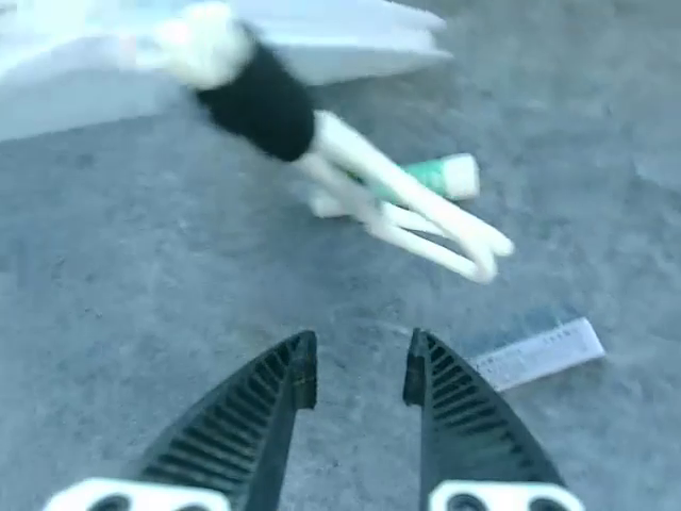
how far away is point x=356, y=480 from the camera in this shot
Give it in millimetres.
228 mm

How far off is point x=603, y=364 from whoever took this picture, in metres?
0.198 m

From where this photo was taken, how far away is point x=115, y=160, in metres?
0.326 m

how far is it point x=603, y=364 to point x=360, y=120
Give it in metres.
0.168 m

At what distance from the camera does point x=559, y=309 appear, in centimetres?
20.8 cm

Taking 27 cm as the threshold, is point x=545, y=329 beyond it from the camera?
No

